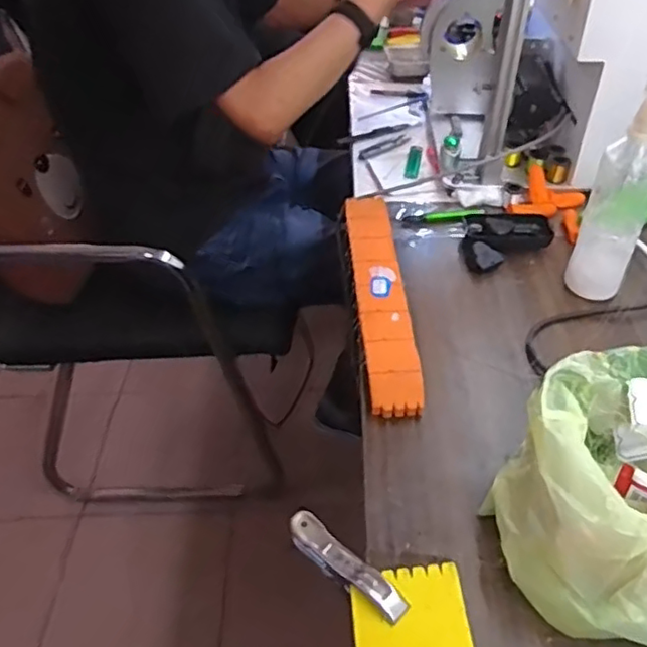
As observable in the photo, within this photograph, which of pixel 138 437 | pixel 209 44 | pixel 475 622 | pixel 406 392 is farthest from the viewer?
pixel 138 437

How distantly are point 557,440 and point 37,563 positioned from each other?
113.3 centimetres

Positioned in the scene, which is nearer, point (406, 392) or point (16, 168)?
point (406, 392)

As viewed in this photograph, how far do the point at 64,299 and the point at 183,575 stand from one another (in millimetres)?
577

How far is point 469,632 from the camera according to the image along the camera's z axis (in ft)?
1.386

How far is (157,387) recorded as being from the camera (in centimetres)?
155.6

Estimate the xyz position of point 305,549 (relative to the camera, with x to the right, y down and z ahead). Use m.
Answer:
(-0.011, 0.178, 0.490)

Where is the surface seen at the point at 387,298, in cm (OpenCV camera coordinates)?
(7.4, -2.8, 66.9)

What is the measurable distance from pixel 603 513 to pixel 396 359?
0.263 m

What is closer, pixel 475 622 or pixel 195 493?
pixel 475 622

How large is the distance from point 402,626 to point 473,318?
339mm

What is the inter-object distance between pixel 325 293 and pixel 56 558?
0.749 metres

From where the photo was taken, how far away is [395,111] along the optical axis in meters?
0.999

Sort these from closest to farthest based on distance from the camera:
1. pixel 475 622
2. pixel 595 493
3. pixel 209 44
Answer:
pixel 595 493, pixel 475 622, pixel 209 44

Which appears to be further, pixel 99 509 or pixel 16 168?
pixel 99 509

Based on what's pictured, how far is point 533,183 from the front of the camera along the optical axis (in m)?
0.796

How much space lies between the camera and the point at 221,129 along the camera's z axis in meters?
0.902

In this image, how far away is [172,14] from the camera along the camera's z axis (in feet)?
2.691

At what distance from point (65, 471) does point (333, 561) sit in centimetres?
95.1

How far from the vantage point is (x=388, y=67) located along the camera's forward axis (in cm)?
112.1

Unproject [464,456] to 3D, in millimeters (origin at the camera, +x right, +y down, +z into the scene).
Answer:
(128, 118, 542)

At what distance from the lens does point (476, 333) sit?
25.57 inches

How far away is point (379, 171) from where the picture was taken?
2.885ft
